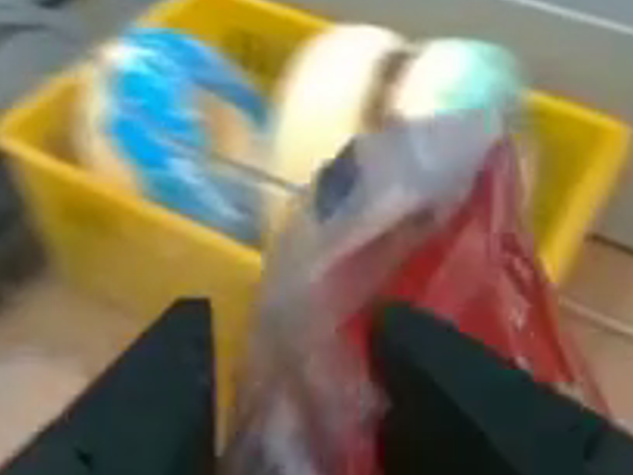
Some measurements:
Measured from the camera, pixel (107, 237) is 11 in away.
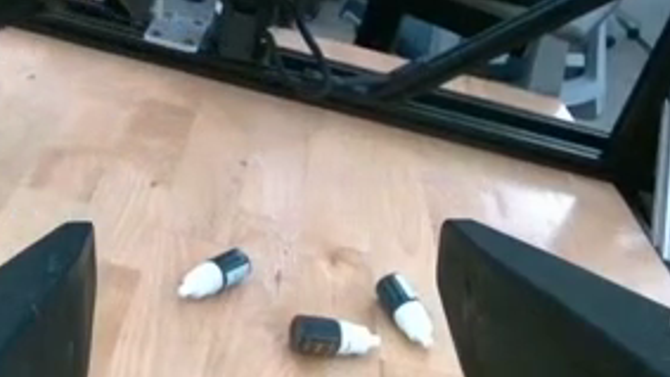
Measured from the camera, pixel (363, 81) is 28 in away.
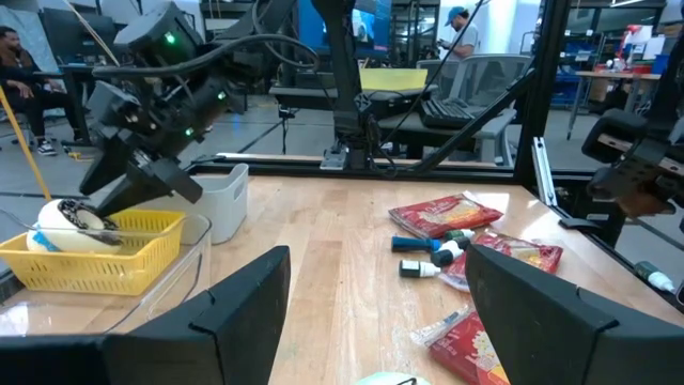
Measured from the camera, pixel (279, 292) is 4 in away.
